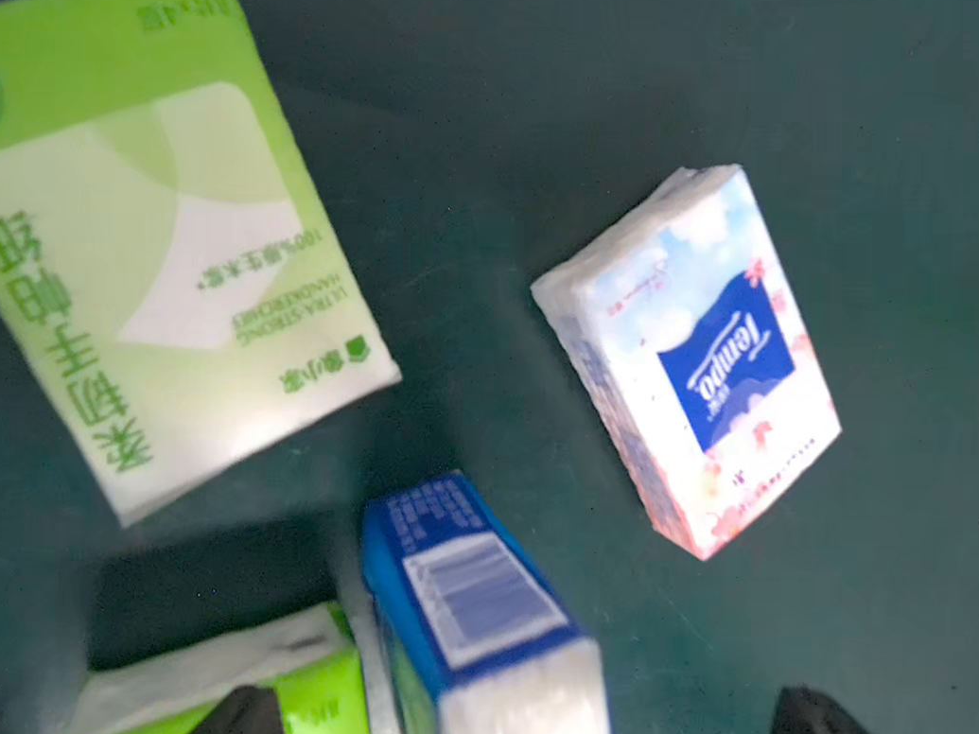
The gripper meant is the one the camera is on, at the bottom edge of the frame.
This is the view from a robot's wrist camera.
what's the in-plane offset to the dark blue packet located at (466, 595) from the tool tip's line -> 1.0 cm left, 1.4 cm up
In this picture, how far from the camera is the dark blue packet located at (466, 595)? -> Roughly 9.9 cm
